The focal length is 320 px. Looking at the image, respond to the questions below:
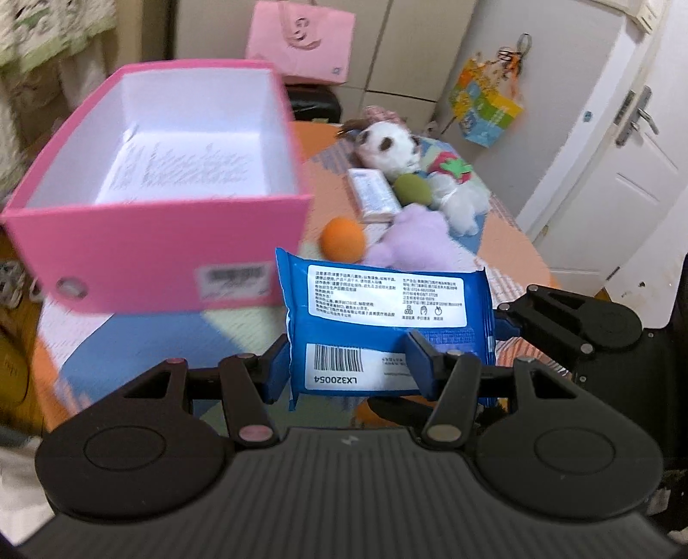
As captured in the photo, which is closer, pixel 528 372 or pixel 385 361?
pixel 528 372

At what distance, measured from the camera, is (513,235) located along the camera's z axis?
0.417 metres

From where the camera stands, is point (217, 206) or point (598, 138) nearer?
point (217, 206)

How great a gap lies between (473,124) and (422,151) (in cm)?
52.5

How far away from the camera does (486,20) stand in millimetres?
882

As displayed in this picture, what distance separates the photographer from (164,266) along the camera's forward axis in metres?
0.180

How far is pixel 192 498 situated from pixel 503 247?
42.5cm

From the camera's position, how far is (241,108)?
37.4cm

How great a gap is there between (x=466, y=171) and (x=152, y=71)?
453 mm

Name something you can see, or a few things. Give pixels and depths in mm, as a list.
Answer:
- small white packet [372,196]: 347 mm
- pink bag [301,43]: 799 mm
- green ball [413,191]: 360 mm
- orange ball [344,239]: 280 mm
- purple plush [413,241]: 292 mm
- open pink box [172,202]: 147 mm

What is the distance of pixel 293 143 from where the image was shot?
0.214 meters

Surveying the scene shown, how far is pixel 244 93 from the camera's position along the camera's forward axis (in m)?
0.359

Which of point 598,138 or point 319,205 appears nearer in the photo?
point 319,205

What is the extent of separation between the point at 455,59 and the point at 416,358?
1361mm

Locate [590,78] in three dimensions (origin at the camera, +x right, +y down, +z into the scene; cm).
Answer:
(64.4, -49.6, 55.1)

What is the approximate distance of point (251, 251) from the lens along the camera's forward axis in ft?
0.628

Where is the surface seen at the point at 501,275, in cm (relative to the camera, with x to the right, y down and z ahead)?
(18.2, 1.2, 34.9)

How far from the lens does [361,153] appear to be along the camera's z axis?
15.32 inches
